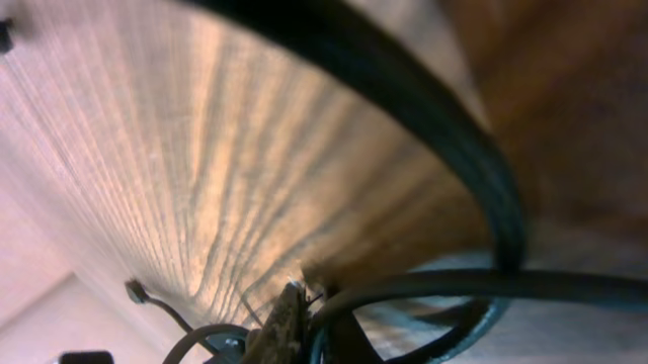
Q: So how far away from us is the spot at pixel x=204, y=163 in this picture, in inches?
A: 3.6
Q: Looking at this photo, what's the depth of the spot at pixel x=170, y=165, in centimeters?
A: 10.4
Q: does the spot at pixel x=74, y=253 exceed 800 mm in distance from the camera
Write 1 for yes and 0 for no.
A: 0
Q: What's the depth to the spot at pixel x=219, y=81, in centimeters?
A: 6.7
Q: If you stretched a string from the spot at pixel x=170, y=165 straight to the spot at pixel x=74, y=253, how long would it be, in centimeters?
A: 47.9
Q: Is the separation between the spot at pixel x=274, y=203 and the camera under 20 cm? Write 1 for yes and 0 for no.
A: 1
